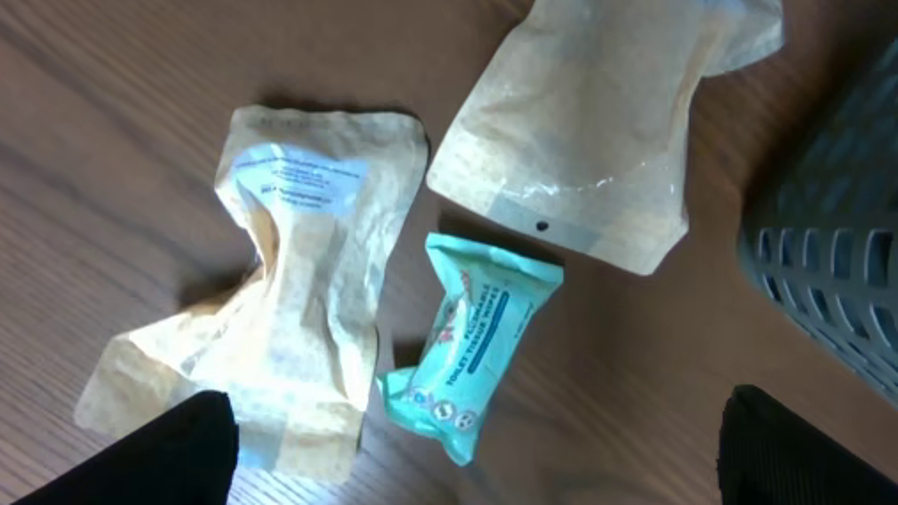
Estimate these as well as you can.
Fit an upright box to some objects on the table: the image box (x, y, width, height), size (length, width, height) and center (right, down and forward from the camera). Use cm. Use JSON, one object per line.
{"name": "teal plastic wrapper", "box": [377, 234, 186, 232], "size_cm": [12.5, 8.1, 4.9], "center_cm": [0.6, 5.2, 34.4]}

